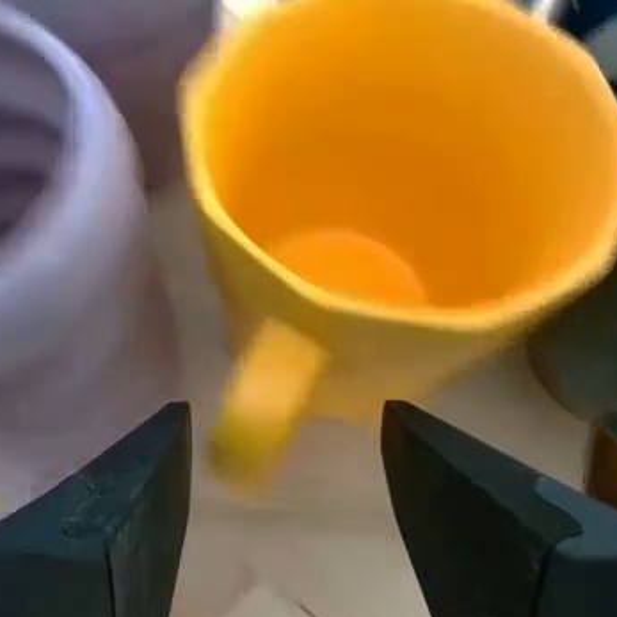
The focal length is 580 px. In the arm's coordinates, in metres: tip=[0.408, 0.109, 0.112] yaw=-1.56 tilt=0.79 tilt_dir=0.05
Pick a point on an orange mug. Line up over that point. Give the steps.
Orange mug: at (413, 212)
Going straight down, the gripper lands at: (293, 428)
Gap right in the picture ≈ 0.041 m
Gap up in the picture ≈ 0.077 m
Picture right, in the arm's axes = (cos(yaw), sin(yaw)) = (cos(-1.56), sin(-1.56)) = (0.011, -1.000)
Picture up, in the arm's axes = (-sin(yaw), cos(yaw)) = (1.000, 0.011)
Move = gap right × picture right + gap up × picture up = 0.041 × (0.011, -1.000) + 0.077 × (1.000, 0.011) = (0.077, -0.040) m
Target = tip + move = (0.408, 0.109) + (0.077, -0.040) = (0.485, 0.069) m
Distance to move = √(0.077² + (-0.040)²) = 0.087 m
Lined up already (within 0.02 m)? 0.087 ≥ 0.02, so no
